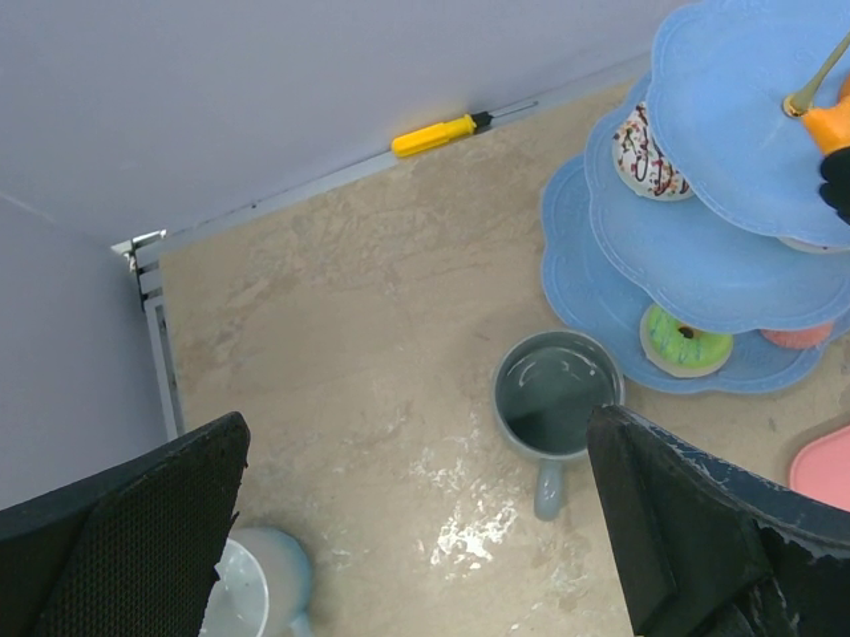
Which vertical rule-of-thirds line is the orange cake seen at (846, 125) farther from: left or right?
left

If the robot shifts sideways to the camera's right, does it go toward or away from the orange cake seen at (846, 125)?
toward

